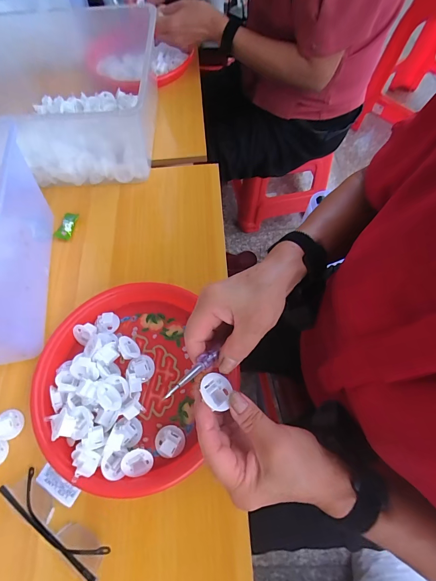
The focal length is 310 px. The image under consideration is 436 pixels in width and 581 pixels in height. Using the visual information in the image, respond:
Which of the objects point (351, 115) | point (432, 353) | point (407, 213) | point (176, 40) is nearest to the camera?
point (432, 353)

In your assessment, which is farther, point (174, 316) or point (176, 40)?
point (176, 40)

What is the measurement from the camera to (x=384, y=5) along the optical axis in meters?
0.56

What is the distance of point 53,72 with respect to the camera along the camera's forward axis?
0.64 metres

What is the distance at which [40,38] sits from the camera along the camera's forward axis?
0.56 m

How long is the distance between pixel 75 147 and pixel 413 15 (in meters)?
1.22

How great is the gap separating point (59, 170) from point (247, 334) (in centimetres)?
43.0

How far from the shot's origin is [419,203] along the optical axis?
0.752 feet

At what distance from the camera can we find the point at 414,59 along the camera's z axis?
4.717 feet

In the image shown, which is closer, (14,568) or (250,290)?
(250,290)

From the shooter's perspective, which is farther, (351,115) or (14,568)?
(351,115)

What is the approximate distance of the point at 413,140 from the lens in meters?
0.27

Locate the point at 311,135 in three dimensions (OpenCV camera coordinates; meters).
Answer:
(0.227, -0.377, 0.745)

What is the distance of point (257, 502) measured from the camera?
0.24m

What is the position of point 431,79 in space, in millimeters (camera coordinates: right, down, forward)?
(1021, -1007, 1465)

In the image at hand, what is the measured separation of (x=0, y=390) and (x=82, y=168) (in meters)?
0.35

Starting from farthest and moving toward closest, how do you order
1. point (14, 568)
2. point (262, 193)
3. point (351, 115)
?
point (262, 193) → point (351, 115) → point (14, 568)

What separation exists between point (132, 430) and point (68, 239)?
0.31 metres

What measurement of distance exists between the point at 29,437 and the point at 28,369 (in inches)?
3.22

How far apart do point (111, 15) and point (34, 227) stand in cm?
39.3

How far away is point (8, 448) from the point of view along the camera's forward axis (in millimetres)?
355

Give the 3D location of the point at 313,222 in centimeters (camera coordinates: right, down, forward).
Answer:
(10.7, -7.7, 34.3)

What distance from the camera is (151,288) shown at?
41.7 cm
